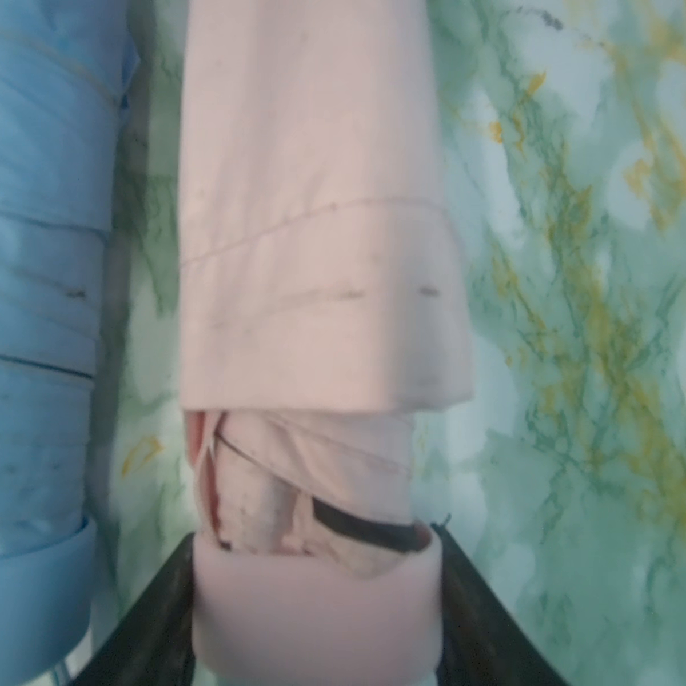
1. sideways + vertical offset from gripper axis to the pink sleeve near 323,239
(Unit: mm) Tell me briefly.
Go 4 mm right and 72 mm up.
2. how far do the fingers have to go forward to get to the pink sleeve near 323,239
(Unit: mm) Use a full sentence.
The forward offset of the pink sleeve near 323,239 from the gripper's fingertips along the gripper's axis is 5 mm.
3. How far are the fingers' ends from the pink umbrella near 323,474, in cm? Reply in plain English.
Straight-line range from the fingertips to the pink umbrella near 323,474: 3.9 cm.
